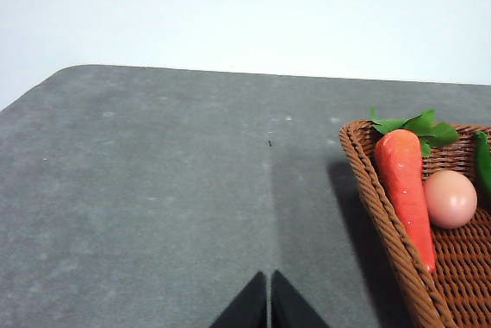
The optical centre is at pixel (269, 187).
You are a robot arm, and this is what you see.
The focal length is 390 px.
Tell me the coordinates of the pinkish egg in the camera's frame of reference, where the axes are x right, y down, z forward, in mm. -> [145, 6, 313]
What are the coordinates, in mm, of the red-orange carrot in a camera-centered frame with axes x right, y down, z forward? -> [110, -32, 336]
